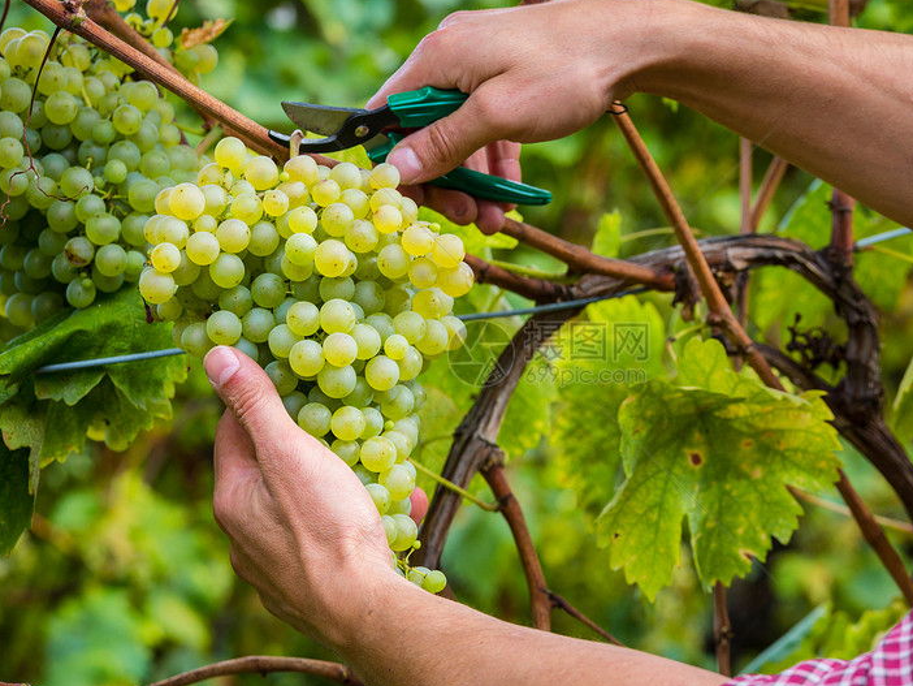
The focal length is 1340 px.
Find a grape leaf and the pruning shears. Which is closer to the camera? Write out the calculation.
Grape leaf: pixel (712, 471), depth ≈ 69.6 cm
Pruning shears: pixel (392, 130), depth ≈ 56.8 cm
Depths: 56.8 < 69.6
Closer to the camera: pruning shears
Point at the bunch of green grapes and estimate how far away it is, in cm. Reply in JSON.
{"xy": [315, 301], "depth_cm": 51.7}
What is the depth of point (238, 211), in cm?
50.3
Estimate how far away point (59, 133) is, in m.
0.586
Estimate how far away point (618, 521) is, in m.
0.687
